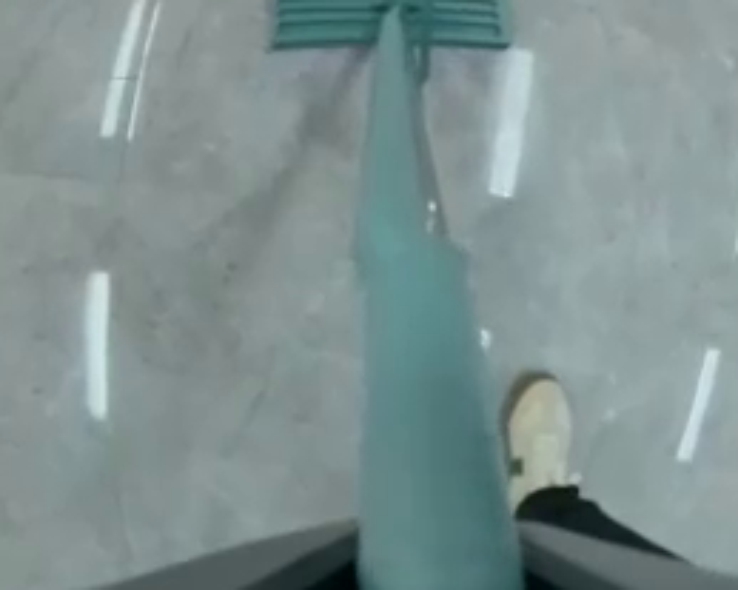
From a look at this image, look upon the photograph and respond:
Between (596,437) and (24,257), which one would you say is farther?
(596,437)

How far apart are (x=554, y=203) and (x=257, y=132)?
0.417 meters

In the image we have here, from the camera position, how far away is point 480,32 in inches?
20.82

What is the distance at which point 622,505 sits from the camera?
0.638 meters

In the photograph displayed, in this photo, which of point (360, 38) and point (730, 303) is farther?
point (730, 303)

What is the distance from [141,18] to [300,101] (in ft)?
0.859

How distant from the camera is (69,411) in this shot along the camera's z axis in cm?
57.1

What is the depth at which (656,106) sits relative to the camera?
56.4 centimetres

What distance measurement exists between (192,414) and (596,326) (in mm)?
614

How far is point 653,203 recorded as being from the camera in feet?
1.906

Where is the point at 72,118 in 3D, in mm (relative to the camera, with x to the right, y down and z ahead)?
(-413, -248, 525)

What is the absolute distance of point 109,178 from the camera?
538mm

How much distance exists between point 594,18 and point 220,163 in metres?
0.587

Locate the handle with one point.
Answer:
(411, 349)

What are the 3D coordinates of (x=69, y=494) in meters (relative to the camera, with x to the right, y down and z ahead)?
(-0.489, 0.310, 0.584)

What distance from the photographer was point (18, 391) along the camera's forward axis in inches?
22.17

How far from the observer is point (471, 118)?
0.554 metres
